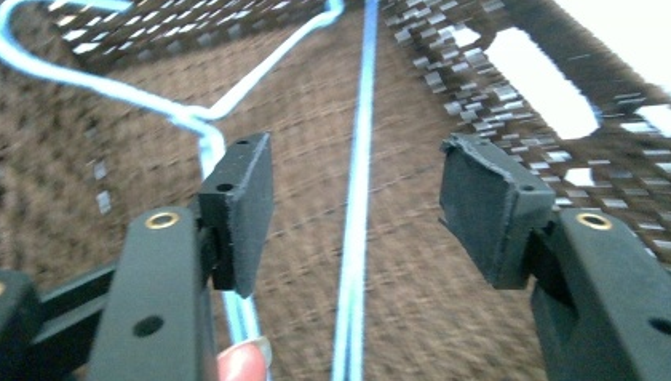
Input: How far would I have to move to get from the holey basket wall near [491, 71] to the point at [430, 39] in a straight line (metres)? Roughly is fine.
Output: That's roughly 0.06 m.
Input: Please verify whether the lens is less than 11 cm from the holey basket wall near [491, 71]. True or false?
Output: false
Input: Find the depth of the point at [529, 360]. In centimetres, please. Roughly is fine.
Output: 20 cm, roughly.
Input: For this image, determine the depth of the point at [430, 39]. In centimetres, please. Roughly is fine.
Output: 27 cm.
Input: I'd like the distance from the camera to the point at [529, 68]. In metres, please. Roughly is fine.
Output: 0.20 m from the camera.
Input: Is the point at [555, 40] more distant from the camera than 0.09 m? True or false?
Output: true
